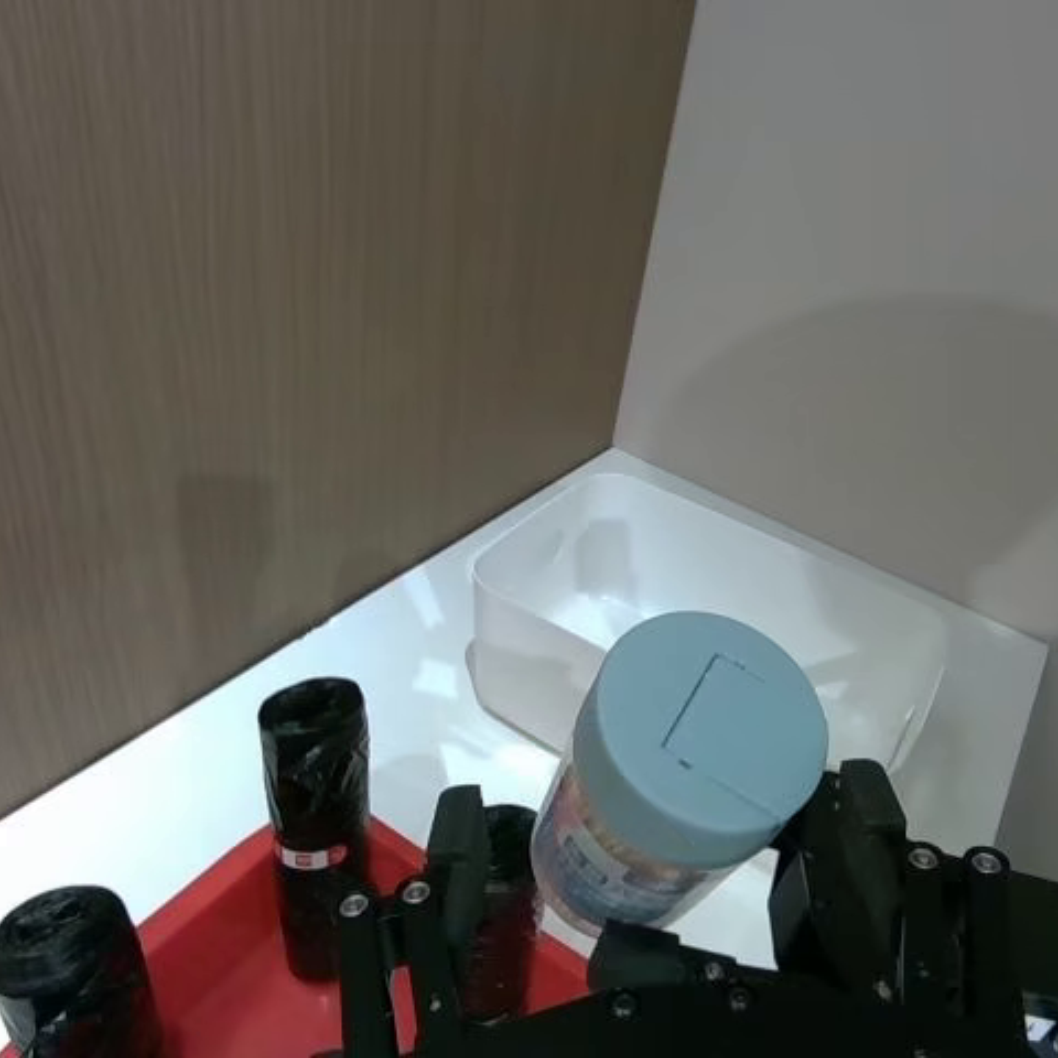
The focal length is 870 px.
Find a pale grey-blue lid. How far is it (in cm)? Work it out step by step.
Pixel: (699, 743)
Edges: (646, 852), (756, 631)
Apparent span = √((756 - 646)² + (852 - 631)²) = 247 px
Physical span ≈ 5.0 cm
Depth = focal length × physical span / apparent span = 870 × 5.0 / 247 = 17.6 cm
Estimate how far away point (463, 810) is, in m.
0.176
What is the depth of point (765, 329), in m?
0.832
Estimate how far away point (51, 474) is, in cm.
43.6
